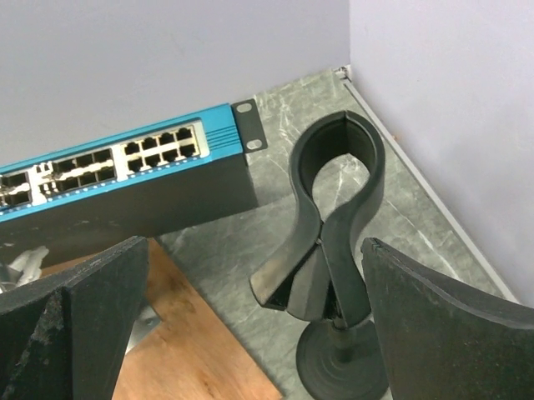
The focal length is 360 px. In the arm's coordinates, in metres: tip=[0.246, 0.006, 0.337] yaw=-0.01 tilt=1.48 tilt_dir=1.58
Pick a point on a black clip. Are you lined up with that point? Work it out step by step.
Black clip: pixel (308, 283)
Going straight down, the gripper lands at: (316, 375)
Error right in the picture ≈ 0.020 m (as if seen from straight overhead; perspective puts the point's pixel left of the landing spot)
Error up in the picture ≈ -0.011 m (as if seen from straight overhead; perspective puts the point's pixel above the landing spot)
Picture right, in the arm's axes = (cos(yaw), sin(yaw)) = (cos(-0.01), sin(-0.01)) = (1.000, -0.010)
Picture up, in the arm's axes = (-sin(yaw), cos(yaw)) = (0.010, 1.000)
Move = error right × picture right + error up × picture up = 0.020 × (1.000, -0.010) + (-0.011) × (0.010, 1.000) = (0.020, -0.011) m
New position = tip + move = (0.246, 0.006) + (0.020, -0.011) = (0.266, -0.005) m
Distance to move = √(0.020² + (-0.011)²) = 0.023 m
Lined up (within 0.02 m)? 0.023 ≥ 0.02, so no
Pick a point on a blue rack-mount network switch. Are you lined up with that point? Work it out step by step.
Blue rack-mount network switch: pixel (155, 179)
Going straight down, the gripper lands at: (316, 375)
Error right in the picture ≈ -0.096 m
Error up in the picture ≈ 0.103 m
Picture right, in the arm's axes = (cos(yaw), sin(yaw)) = (cos(-0.01), sin(-0.01)) = (1.000, -0.010)
Picture up, in the arm's axes = (-sin(yaw), cos(yaw)) = (0.010, 1.000)
Move = error right × picture right + error up × picture up = -0.096 × (1.000, -0.010) + 0.103 × (0.010, 1.000) = (-0.095, 0.104) m
New position = tip + move = (0.246, 0.006) + (-0.095, 0.104) = (0.151, 0.110) m
Distance to move = √((-0.095)² + 0.104²) = 0.141 m
Lined up (within 0.02 m)? 0.141 ≥ 0.02, so no
